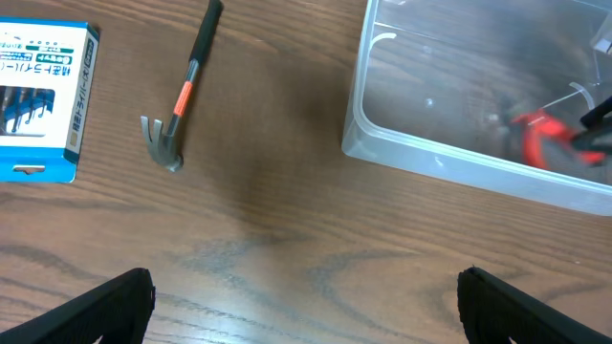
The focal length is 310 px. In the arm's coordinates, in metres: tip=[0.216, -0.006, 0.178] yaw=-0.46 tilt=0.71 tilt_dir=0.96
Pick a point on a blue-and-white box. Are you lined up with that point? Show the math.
Blue-and-white box: at (48, 47)
Where the gripper would land if lowered straight down: (278, 260)
Gap right in the picture ~ -0.215 m
Gap up in the picture ~ 0.184 m
Picture right, in the arm's axes = (cos(yaw), sin(yaw)) = (cos(-0.46), sin(-0.46)) = (0.896, -0.444)
Picture up, in the arm's axes = (-sin(yaw), cos(yaw)) = (0.444, 0.896)
Move = gap right * picture right + gap up * picture up = -0.215 * (0.896, -0.444) + 0.184 * (0.444, 0.896) = (-0.111, 0.260) m
Target = tip + move = (0.216, -0.006) + (-0.111, 0.260) = (0.105, 0.254) m
Length of the move = sqrt((-0.111)**2 + 0.260**2) = 0.283 m
Lined up (within 0.02 m)? 0.283 >= 0.02, so no
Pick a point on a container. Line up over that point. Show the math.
Container: at (469, 62)
Where the gripper would land if lowered straight down: (278, 260)
Gap right in the picture ~ 0.209 m
Gap up in the picture ~ 0.218 m
Picture right, in the arm's axes = (cos(yaw), sin(yaw)) = (cos(-0.46), sin(-0.46)) = (0.896, -0.444)
Picture up, in the arm's axes = (-sin(yaw), cos(yaw)) = (0.444, 0.896)
Move = gap right * picture right + gap up * picture up = 0.209 * (0.896, -0.444) + 0.218 * (0.444, 0.896) = (0.284, 0.103) m
Target = tip + move = (0.216, -0.006) + (0.284, 0.103) = (0.500, 0.097) m
Length of the move = sqrt(0.284**2 + 0.103**2) = 0.302 m
Already lined up (within 0.02 m)? 0.302 >= 0.02, so no
